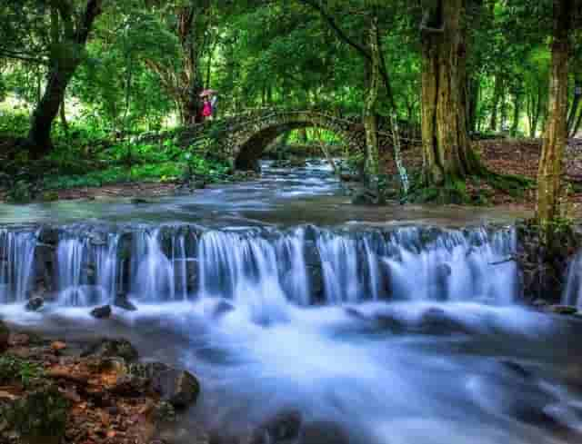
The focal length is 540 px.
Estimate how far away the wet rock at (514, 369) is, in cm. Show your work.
Edges: (503, 360), (529, 377)
Physical size ≈ 34.7 cm
Size in pixels = √((529 - 503)² + (377 - 360)²) = 31 px
Distance = focal length · physical size / size in pixels = 540 · 34.7 / 31 = 604.5 cm
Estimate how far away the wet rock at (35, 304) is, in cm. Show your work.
Edges: (25, 303), (43, 303)
Physical size ≈ 24.3 cm
Size in pixels = 43 - 25 = 18 px
Distance = focal length · physical size / size in pixels = 540 · 24.3 / 18 = 729.0 cm
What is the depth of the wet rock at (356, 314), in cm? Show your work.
Edges: (344, 309), (368, 319)
Physical size ≈ 37.8 cm
Size in pixels = √((368 - 344)² + (319 - 309)²) = 26 px
Distance = focal length · physical size / size in pixels = 540 · 37.8 / 26 = 785.1 cm
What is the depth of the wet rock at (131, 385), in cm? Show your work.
Edges: (109, 389), (146, 390)
Physical size ≈ 30.6 cm
Size in pixels = √((146 - 109)² + (390 - 389)²) = 37 px
Distance = focal length · physical size / size in pixels = 540 · 30.6 / 37 = 446.6 cm
